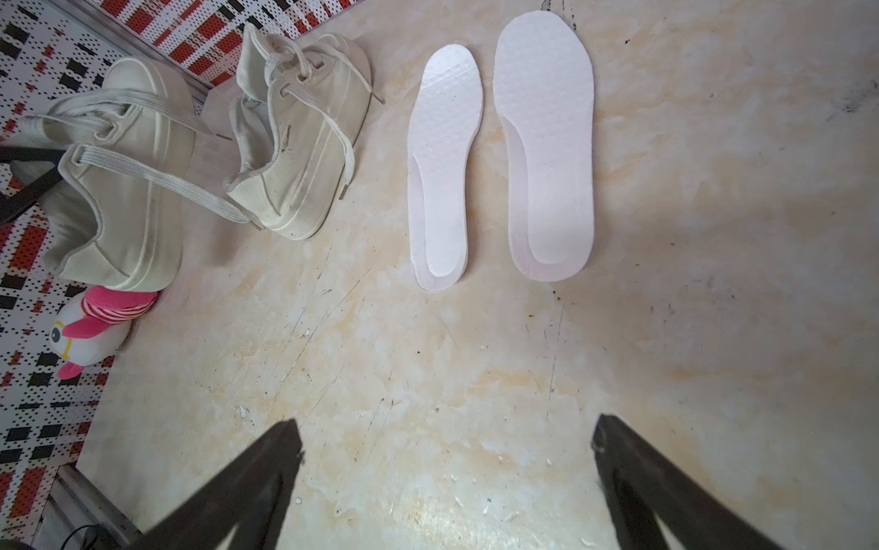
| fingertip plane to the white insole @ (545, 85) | 24.2 centimeters. |
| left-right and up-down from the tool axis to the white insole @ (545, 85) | 8.6 centimeters right, 10.3 centimeters up. |
